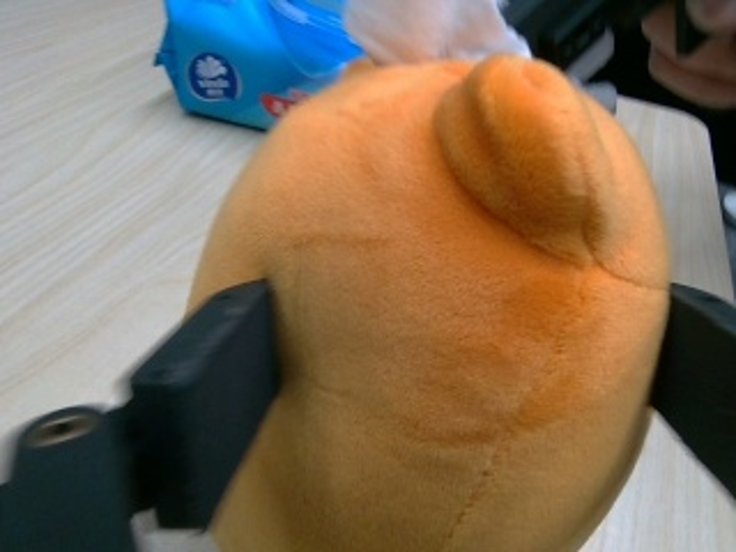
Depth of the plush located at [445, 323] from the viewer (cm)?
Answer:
7.4 cm
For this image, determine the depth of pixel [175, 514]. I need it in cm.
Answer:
6.4 cm
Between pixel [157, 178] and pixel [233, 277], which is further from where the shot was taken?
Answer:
Pixel [157, 178]
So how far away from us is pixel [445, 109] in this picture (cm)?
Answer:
7.8 cm
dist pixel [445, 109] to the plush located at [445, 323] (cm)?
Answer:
3.4 cm
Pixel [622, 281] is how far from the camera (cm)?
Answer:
7.4 cm
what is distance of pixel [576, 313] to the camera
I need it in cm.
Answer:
7.2 cm
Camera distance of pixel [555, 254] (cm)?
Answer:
7.3 cm
